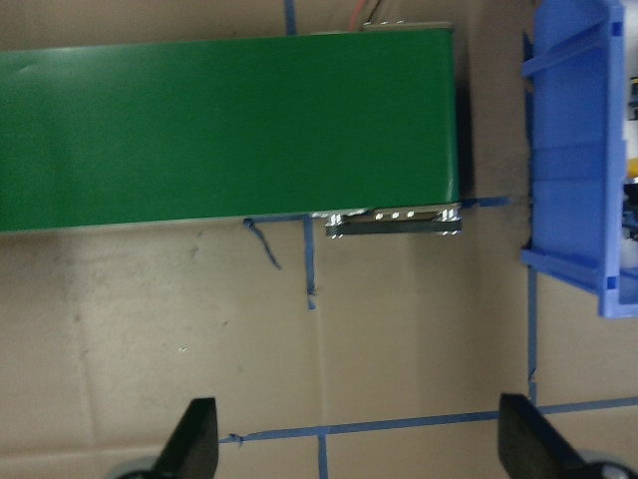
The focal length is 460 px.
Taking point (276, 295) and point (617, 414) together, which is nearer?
point (276, 295)

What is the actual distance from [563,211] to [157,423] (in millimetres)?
465

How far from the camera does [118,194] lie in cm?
39.7

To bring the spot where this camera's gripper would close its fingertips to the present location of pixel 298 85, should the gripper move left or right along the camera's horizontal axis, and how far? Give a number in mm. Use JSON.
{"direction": "left", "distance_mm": 31}

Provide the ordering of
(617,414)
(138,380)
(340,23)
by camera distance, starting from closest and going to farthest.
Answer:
(340,23) < (138,380) < (617,414)

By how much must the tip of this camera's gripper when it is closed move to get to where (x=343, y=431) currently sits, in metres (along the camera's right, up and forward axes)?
(0.013, -0.155, 0.354)

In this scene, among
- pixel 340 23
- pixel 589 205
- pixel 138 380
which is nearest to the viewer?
pixel 589 205

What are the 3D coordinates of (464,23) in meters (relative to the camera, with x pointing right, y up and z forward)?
(0.142, 0.215, 0.460)

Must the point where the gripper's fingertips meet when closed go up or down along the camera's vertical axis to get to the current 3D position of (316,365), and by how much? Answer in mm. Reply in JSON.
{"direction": "down", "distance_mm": 79}

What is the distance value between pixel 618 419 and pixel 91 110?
639mm

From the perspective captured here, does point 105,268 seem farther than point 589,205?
Yes

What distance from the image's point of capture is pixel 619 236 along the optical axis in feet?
1.176

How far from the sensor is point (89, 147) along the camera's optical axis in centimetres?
39.0

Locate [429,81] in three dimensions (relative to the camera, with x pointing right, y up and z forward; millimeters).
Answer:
(93, 136, 399)

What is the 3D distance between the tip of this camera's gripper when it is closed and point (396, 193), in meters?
0.274

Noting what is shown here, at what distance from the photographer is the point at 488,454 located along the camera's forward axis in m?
0.529

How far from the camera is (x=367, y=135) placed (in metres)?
0.402

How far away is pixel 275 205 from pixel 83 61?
196 mm

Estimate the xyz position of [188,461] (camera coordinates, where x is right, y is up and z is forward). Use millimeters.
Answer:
(-33, -55, 115)

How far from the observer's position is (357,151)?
1.325 ft

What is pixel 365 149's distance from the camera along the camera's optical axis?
0.404 metres

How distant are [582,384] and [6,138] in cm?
62.8

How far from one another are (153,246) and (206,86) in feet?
0.583

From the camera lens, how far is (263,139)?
39.8 cm

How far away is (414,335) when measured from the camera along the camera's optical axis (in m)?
0.504

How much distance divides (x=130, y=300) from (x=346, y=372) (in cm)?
24.1
